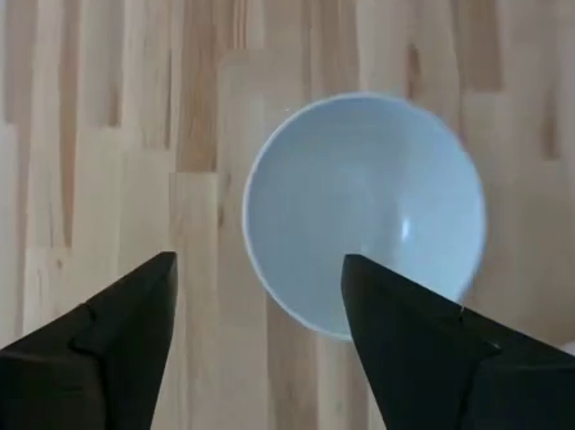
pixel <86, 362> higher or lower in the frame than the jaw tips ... Lower.
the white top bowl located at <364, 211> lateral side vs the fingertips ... Right.
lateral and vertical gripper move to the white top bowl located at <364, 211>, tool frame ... Right by 3.6in / down by 2.4in.
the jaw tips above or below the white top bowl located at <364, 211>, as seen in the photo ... Below.
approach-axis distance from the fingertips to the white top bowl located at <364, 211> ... 7.9in.
